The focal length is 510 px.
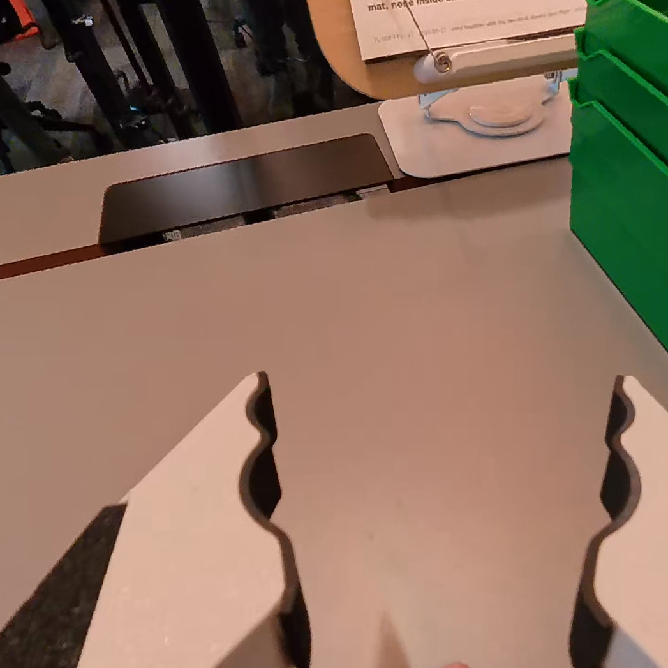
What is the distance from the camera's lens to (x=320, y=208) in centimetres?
49.6

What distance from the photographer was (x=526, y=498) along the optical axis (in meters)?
0.244

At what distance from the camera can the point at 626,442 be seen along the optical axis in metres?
0.091

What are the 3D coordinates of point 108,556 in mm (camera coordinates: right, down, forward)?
(-33, 35, 82)

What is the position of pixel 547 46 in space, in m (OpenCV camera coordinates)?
(0.150, -0.192, 0.368)

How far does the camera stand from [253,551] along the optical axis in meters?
0.079

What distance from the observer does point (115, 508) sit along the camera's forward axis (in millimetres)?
93

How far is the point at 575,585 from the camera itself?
0.207m

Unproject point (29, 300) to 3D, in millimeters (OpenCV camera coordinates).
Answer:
(-220, -16, 459)

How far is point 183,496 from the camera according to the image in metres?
0.093

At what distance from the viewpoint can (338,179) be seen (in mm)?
509

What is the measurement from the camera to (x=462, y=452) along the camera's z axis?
0.274 metres
